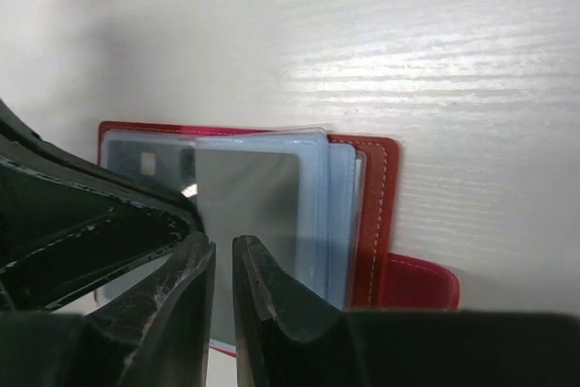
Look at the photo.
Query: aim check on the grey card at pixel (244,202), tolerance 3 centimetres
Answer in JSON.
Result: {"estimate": true}
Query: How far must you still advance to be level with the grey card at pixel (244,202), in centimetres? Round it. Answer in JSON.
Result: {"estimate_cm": 3}
